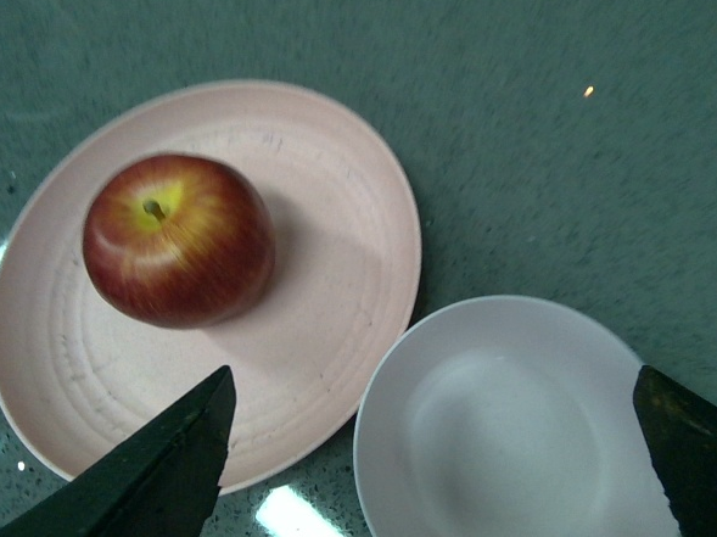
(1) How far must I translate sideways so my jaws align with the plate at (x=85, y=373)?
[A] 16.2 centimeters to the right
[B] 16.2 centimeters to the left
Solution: [B]
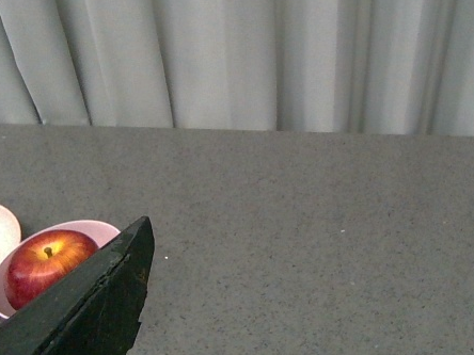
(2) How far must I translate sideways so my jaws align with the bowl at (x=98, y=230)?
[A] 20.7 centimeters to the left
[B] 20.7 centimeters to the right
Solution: [A]
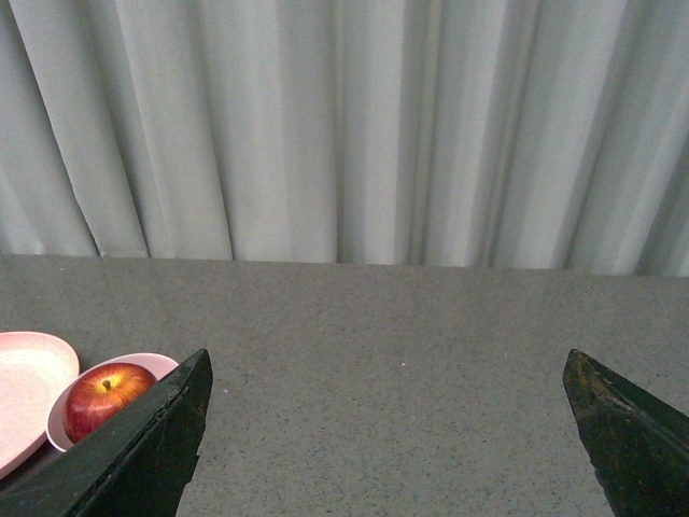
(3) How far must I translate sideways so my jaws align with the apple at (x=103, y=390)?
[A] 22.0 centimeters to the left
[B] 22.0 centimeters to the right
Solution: [A]
